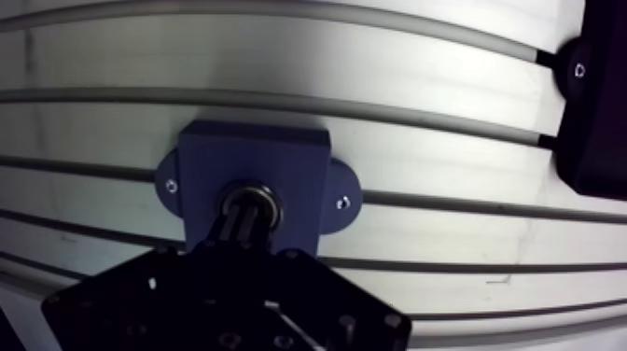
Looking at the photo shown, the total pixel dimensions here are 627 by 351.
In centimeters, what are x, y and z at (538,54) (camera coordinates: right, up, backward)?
(13.7, 7.8, -17.1)

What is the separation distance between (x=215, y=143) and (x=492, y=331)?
0.891ft

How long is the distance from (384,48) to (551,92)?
108 millimetres

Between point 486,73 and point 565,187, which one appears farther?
point 565,187

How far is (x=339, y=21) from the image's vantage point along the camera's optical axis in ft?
0.539

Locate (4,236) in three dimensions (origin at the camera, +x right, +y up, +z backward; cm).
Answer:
(-27.3, -4.6, -23.0)

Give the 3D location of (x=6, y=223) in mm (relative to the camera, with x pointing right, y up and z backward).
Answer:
(-260, -33, -224)

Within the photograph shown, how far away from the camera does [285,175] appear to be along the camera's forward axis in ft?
0.573

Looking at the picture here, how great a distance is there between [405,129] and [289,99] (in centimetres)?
6.4

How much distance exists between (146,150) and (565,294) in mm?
350

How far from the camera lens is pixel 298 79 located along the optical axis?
17.6cm

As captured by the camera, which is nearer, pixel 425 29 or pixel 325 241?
pixel 425 29

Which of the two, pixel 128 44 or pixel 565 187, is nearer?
pixel 128 44

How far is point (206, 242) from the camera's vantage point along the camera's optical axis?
0.430 feet

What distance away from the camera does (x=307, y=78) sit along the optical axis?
0.176m

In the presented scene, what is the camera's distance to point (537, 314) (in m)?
0.260

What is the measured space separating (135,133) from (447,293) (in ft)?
0.775

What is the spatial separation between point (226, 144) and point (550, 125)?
7.46 inches

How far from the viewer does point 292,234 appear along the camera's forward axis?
189 millimetres

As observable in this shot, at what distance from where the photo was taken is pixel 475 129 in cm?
19.2

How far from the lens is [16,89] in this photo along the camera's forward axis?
6.87 inches
